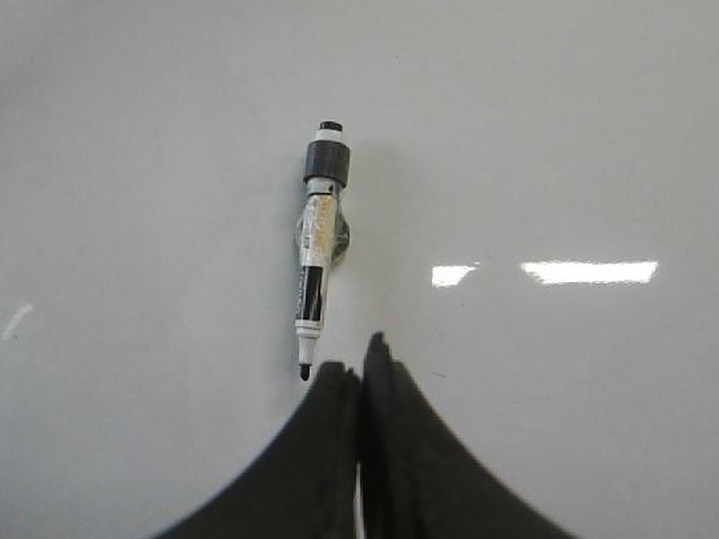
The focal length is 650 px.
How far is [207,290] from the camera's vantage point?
1.199ft

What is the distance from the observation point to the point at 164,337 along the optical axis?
0.36 metres

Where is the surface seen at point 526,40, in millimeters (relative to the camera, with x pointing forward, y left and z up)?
(369, -95, 130)

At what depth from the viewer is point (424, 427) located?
0.10 meters

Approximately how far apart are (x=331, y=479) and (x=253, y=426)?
0.29 meters

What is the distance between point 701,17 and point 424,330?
233mm

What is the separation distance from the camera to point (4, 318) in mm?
371

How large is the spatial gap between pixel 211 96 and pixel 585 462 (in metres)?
0.29

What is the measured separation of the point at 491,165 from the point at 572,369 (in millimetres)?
119

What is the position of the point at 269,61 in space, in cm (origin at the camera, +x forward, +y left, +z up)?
(37.8, 5.2, 12.0)

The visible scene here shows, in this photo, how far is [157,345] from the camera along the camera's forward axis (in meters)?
0.36

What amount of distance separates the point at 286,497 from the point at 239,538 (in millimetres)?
11

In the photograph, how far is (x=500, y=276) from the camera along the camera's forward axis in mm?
356

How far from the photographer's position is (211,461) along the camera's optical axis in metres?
0.36

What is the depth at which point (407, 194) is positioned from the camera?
1.197ft

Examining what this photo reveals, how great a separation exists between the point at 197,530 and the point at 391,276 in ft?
0.97

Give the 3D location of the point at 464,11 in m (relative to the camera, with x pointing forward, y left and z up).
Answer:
(0.373, -0.060, 0.148)

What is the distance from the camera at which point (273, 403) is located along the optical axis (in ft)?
1.17
